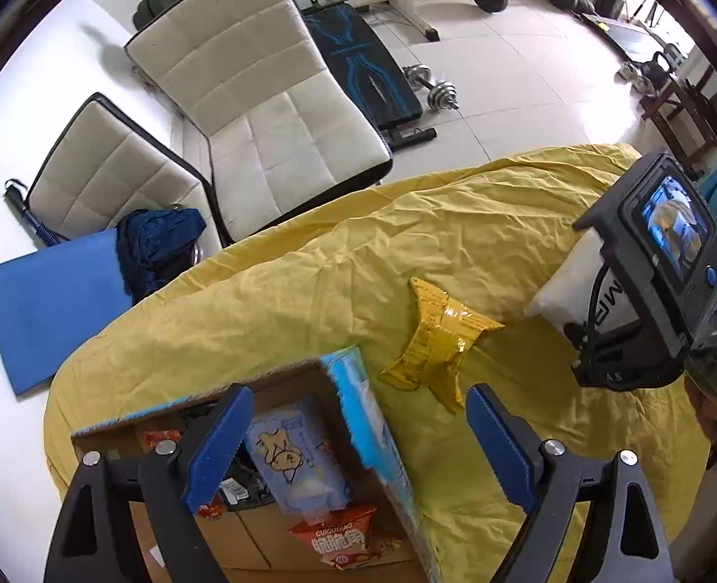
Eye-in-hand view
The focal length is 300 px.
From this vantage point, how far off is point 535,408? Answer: 20.0 cm
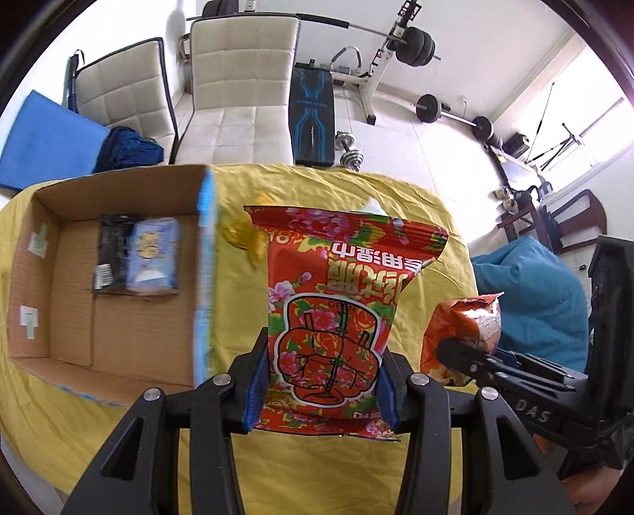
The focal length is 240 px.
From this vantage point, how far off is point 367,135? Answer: 141.6 cm
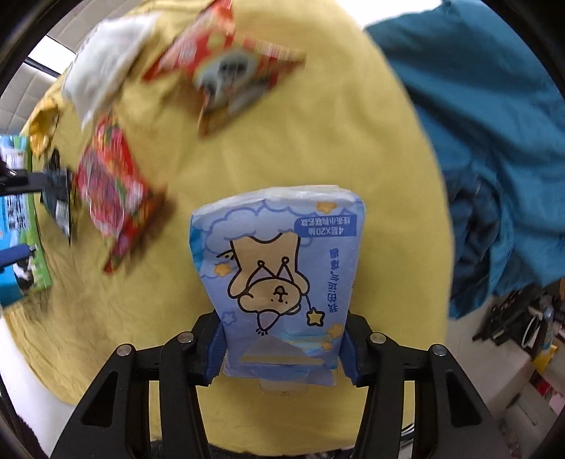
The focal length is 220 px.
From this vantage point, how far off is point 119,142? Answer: 12.3 cm
